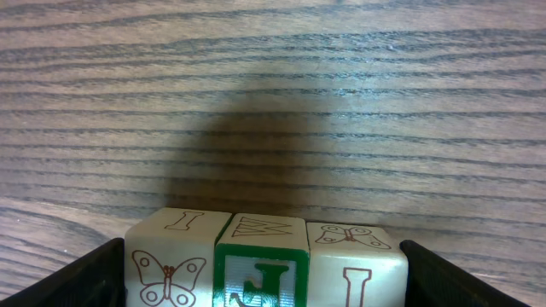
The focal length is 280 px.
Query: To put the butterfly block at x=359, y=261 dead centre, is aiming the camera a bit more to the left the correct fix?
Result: no
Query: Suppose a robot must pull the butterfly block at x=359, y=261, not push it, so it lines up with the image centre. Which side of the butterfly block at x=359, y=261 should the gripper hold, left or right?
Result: left
